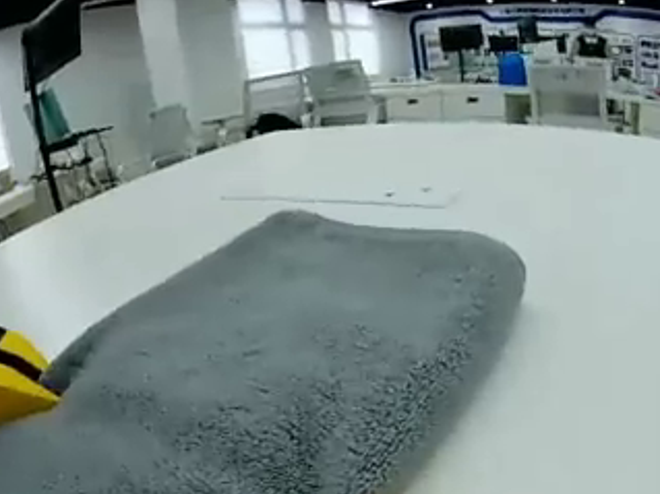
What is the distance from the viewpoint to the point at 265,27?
5.677m

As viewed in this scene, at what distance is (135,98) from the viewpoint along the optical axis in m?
4.707

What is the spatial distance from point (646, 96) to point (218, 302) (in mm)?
2744

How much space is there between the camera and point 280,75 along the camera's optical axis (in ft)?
9.790

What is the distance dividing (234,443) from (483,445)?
87mm

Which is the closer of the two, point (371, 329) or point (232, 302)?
point (371, 329)

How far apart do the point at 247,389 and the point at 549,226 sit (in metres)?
0.267

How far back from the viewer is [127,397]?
6.33 inches

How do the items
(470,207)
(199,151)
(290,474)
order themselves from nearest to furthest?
(290,474)
(470,207)
(199,151)

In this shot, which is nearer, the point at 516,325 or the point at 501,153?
the point at 516,325

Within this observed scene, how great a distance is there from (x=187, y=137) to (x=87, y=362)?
357.6cm

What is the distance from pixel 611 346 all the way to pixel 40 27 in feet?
7.785

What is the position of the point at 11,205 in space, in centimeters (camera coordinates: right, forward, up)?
(-162.9, 182.8, 28.3)

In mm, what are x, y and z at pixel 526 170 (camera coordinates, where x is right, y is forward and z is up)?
(231, 481, 97)

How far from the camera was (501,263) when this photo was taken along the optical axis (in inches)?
7.94

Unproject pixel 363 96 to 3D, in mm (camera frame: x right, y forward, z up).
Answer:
(221, 2843, 1027)

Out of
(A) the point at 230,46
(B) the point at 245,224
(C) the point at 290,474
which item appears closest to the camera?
(C) the point at 290,474

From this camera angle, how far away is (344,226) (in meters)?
0.267

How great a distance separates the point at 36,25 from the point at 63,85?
298.1cm

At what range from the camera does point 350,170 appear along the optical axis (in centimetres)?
56.8

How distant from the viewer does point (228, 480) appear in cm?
12.1

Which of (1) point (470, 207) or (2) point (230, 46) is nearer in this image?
(1) point (470, 207)

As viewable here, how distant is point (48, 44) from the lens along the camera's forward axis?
5.184 feet
